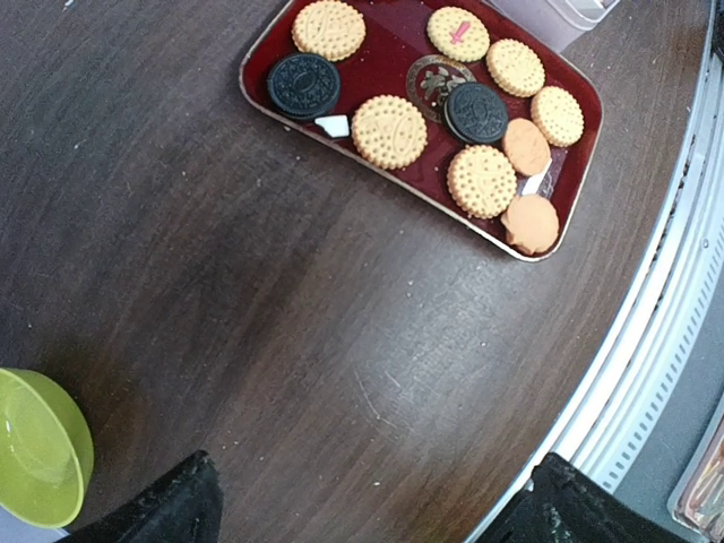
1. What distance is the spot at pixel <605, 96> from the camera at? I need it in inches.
10.6
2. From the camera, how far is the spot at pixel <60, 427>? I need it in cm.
15.5
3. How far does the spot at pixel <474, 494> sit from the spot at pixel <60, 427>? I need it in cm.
28.9
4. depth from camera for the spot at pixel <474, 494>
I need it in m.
0.259
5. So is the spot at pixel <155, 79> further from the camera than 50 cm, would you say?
no
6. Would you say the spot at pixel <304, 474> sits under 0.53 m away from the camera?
yes
